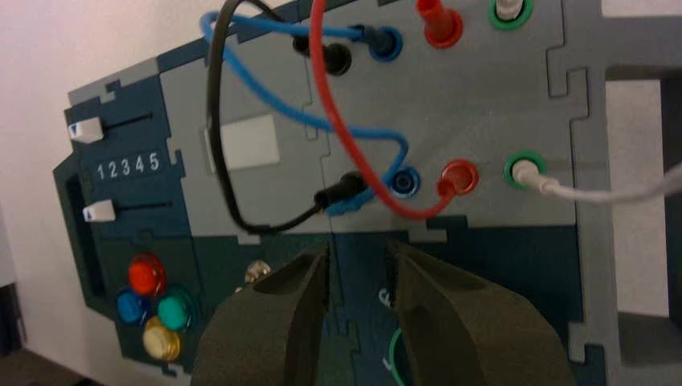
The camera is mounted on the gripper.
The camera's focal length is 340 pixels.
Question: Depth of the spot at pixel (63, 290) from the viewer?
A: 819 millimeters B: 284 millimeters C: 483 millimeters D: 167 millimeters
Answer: C: 483 millimeters

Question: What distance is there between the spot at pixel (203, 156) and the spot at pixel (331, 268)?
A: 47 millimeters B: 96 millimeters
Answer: B: 96 millimeters

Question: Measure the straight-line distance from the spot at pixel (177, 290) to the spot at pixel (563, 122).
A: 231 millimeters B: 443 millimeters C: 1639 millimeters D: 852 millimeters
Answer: A: 231 millimeters

